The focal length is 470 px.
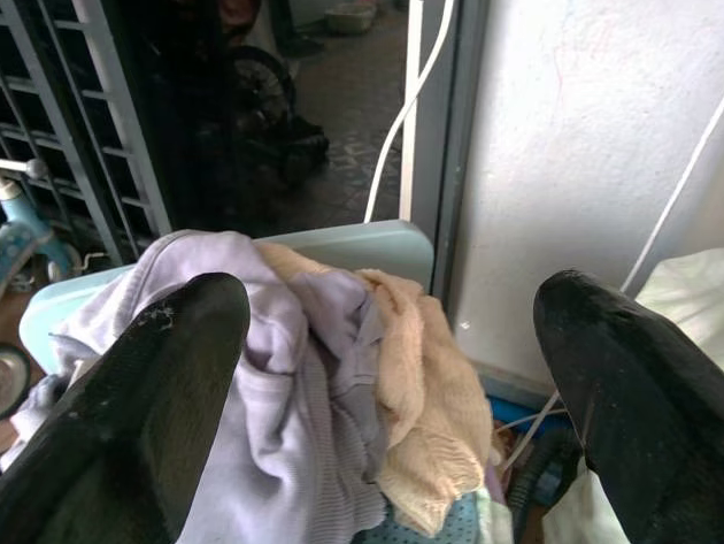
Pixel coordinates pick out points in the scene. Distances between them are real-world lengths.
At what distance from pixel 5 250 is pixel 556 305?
1273 mm

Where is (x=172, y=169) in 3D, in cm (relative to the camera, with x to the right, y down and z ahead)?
(-44.7, -24.2, 110.8)

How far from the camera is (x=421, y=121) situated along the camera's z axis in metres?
0.721

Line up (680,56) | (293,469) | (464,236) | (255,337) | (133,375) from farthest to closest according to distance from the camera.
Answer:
(464,236) → (680,56) → (255,337) → (293,469) → (133,375)

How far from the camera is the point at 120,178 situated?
109.7cm

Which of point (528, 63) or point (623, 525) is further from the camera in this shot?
point (528, 63)

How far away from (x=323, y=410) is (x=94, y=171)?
109.7 centimetres

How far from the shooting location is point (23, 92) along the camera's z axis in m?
1.043

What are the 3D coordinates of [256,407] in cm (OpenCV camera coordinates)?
(-4.9, 6.3, 21.8)

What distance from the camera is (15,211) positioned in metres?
1.071

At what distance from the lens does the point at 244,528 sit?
199 mm

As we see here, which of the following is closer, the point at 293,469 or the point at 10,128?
the point at 293,469

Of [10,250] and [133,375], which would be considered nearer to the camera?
[133,375]

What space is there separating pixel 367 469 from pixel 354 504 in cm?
2.6

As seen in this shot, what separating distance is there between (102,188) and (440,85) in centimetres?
86.5

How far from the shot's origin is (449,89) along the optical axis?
2.216 ft

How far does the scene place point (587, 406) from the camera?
0.082m

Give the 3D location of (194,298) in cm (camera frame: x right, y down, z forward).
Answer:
(-3.0, 0.5, 8.3)

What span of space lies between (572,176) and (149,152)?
83.8 cm

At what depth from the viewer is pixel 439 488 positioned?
0.285 meters

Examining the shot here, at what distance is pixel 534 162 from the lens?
2.426ft

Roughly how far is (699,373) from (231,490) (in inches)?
7.73

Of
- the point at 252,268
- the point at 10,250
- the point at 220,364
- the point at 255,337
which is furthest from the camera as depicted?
the point at 10,250
